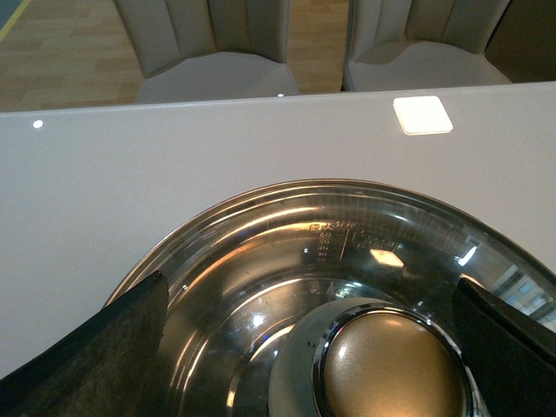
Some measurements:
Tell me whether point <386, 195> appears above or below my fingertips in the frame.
above

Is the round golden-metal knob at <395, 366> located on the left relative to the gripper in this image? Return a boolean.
false

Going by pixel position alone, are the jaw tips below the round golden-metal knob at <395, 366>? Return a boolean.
false

